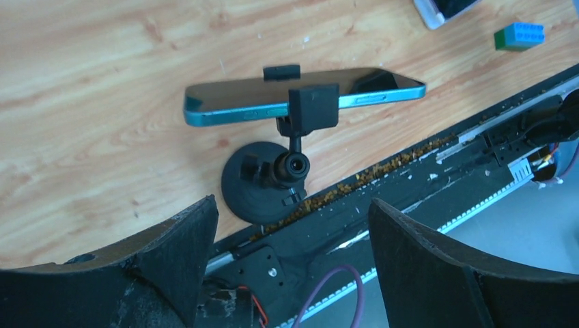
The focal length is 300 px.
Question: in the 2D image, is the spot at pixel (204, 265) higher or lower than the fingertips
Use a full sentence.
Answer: In the 2D image, the spot at pixel (204, 265) appears lower than the fingertips.

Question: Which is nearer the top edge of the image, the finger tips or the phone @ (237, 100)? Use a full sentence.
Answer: The phone @ (237, 100) is closer to the top edge than the finger tips.

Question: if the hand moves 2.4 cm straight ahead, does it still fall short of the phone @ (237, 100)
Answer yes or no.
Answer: Yes

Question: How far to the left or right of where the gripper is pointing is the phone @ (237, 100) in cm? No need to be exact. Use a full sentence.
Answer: Laterally, the phone @ (237, 100) lies away from the gripper tips by 3 cm to the left.

